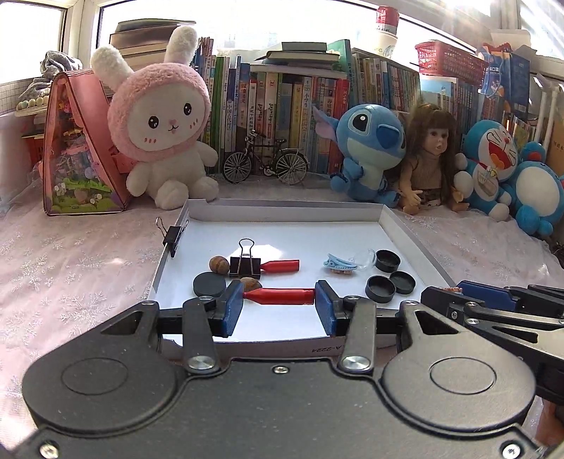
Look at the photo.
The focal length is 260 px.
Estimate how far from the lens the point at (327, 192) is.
Roughly 51.0 centimeters from the viewpoint.

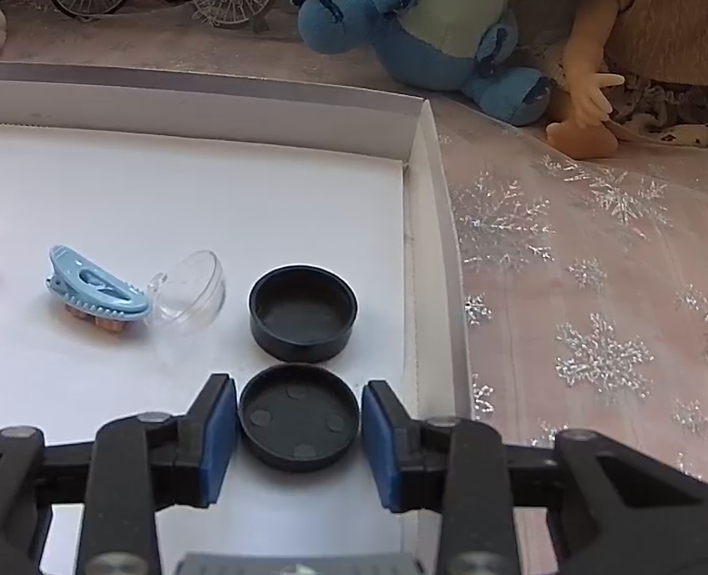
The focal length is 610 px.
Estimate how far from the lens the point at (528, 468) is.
Roughly 8.8 centimeters from the viewpoint.

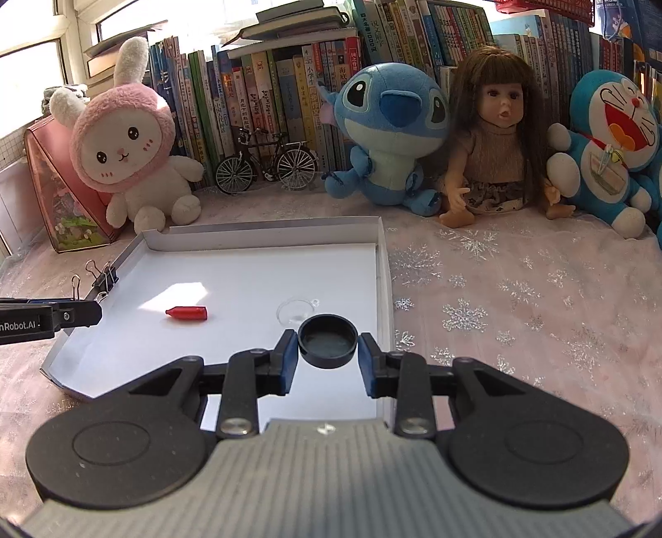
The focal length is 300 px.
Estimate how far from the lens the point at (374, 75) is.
Roughly 30.6 centimeters from the viewpoint.

